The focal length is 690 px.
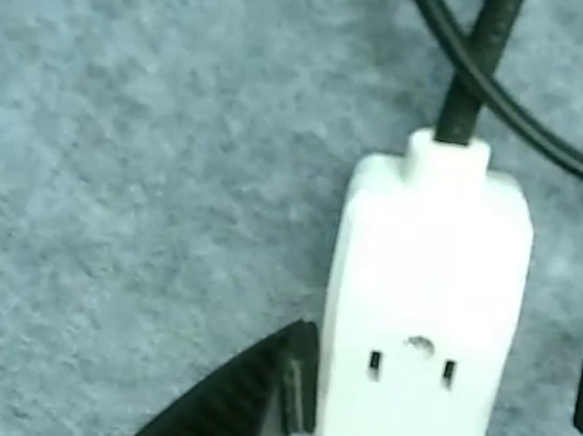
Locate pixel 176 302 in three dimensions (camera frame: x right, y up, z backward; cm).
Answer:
(-2.3, -1.7, -14.1)

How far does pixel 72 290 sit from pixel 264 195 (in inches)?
1.86

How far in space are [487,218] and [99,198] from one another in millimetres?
72

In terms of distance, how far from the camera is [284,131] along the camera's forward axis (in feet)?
0.39

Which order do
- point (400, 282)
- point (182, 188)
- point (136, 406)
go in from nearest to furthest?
point (400, 282) < point (182, 188) < point (136, 406)

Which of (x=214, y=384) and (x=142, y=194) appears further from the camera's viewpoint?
(x=142, y=194)

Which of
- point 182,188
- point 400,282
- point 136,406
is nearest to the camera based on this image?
point 400,282

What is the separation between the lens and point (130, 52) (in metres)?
0.12

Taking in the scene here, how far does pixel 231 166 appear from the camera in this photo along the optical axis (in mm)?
124

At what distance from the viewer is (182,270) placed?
0.14 m

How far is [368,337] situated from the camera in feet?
0.35

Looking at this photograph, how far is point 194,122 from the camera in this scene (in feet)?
0.40

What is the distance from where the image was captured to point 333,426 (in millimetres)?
116

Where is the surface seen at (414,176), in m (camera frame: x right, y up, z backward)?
(0.019, 0.007, -0.106)

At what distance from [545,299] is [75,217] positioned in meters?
0.09

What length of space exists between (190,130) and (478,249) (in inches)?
2.11

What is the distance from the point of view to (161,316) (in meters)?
0.14

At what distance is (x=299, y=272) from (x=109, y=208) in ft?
0.12

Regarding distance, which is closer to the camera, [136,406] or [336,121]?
[336,121]

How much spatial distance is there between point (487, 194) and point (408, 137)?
16 mm

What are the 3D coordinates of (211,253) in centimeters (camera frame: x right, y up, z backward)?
(-1.5, -0.7, -13.4)

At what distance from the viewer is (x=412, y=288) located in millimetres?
102

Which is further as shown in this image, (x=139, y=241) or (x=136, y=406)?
(x=136, y=406)
